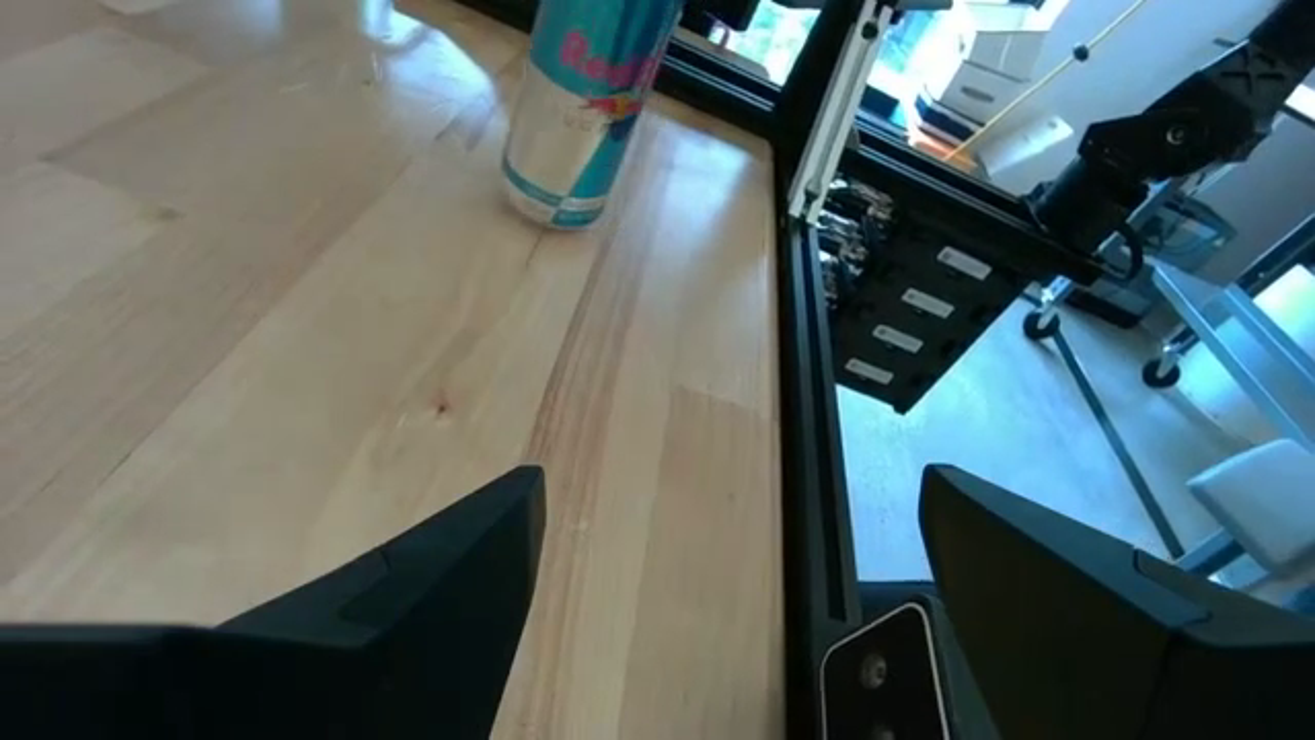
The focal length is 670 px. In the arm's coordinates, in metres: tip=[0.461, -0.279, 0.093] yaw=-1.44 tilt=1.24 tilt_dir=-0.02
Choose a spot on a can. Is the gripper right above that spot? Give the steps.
Can: pixel (600, 40)
Spot straight below the gripper: (553, 713)
Error right in the picture ≈ -0.040 m, after correcting for the viewing angle (in raw pixels, the point is right of the landing spot)
Error up in the picture ≈ 0.198 m
Picture right, in the arm's axes = (cos(yaw), sin(yaw)) = (cos(-1.44), sin(-1.44)) = (0.130, -0.991)
Picture up, in the arm's axes = (-sin(yaw), cos(yaw)) = (0.991, 0.130)
Move = error right × picture right + error up × picture up = -0.040 × (0.130, -0.991) + 0.198 × (0.991, 0.130) = (0.191, 0.065) m
New position = tip + move = (0.461, -0.279) + (0.191, 0.065) = (0.652, -0.214) m
Length of the move = √(0.191² + 0.065²) = 0.202 m
Lined up (within 0.02 m)? 0.202 ≥ 0.02, so no
